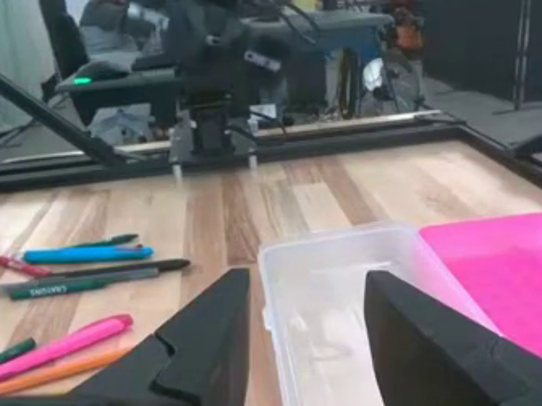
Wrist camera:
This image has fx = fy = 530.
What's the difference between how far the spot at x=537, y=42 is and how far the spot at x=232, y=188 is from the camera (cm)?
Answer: 338.6
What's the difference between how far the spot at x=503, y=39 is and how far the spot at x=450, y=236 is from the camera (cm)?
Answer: 377.7
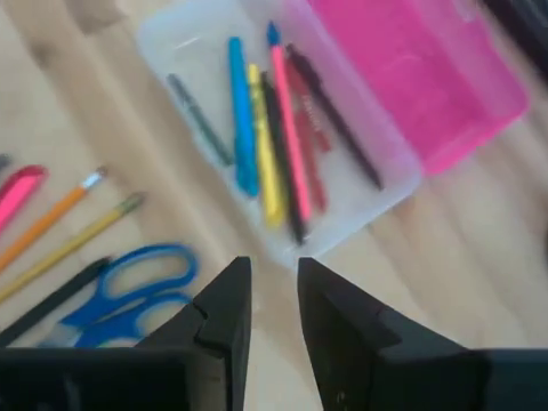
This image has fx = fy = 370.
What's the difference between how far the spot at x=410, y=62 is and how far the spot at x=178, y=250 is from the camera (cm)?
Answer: 8.7
